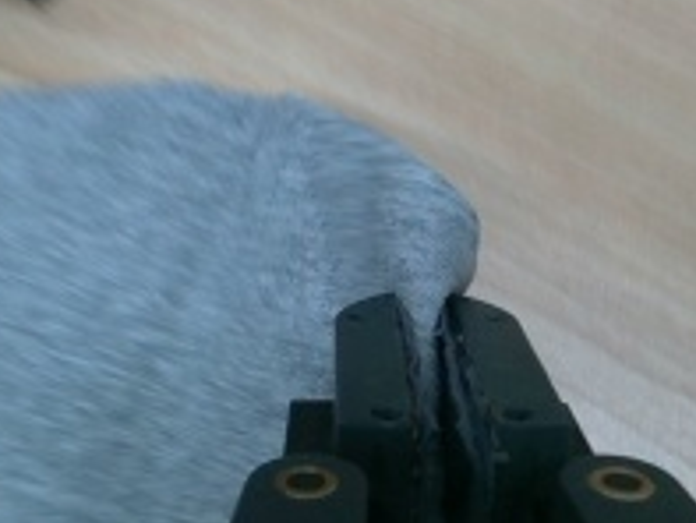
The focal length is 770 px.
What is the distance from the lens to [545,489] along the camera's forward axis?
0.240 ft

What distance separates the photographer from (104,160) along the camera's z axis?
119 millimetres

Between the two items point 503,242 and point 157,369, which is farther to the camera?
point 503,242

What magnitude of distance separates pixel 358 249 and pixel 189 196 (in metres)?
0.03

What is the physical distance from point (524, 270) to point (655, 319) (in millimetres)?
22

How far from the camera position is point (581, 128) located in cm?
13.7

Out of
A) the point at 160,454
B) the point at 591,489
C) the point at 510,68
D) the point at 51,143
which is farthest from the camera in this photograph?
the point at 510,68

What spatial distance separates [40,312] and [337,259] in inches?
1.70

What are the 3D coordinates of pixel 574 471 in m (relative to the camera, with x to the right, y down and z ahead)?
(0.021, 0.019, 0.069)

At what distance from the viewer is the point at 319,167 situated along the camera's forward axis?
4.32 inches

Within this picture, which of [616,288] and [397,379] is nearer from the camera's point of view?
[397,379]

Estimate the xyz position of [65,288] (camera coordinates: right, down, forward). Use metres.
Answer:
(-0.040, 0.004, 0.110)

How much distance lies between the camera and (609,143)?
0.446 feet

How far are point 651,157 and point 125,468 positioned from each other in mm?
100

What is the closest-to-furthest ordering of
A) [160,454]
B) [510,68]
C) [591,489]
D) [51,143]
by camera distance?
[591,489], [160,454], [51,143], [510,68]

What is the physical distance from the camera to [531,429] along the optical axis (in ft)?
0.24

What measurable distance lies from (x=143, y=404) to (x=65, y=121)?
50 mm

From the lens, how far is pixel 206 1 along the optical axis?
15.4 cm

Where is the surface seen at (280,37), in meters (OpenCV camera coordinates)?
(-0.013, -0.043, 0.149)

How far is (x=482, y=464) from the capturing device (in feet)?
0.25

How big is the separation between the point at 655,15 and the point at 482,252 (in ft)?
0.19

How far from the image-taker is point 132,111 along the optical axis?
122 millimetres
